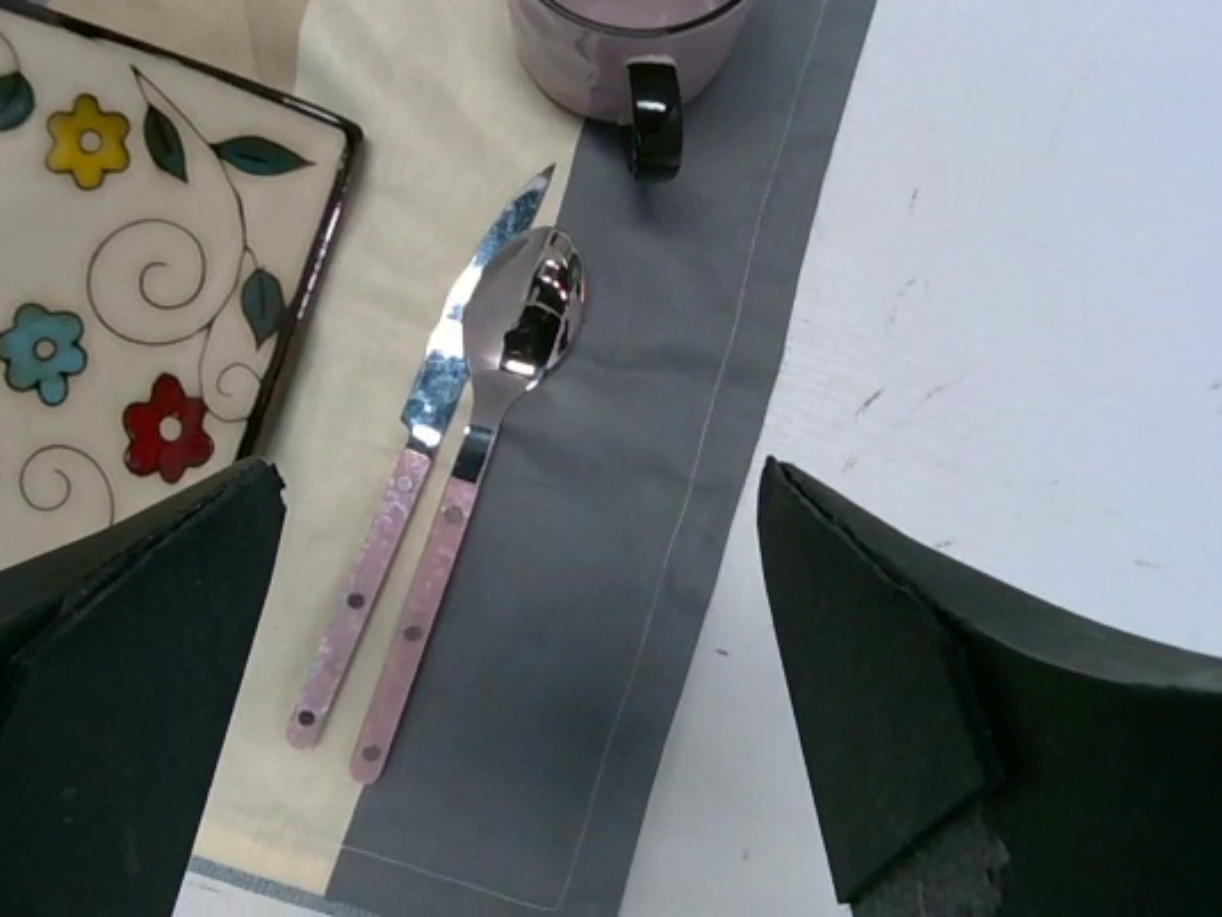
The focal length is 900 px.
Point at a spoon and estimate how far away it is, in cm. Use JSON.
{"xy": [525, 306], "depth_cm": 33.2}
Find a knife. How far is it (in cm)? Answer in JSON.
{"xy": [441, 382], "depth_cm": 33.3}
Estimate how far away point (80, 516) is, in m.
0.327
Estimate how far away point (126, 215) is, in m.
0.332
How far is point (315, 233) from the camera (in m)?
0.327
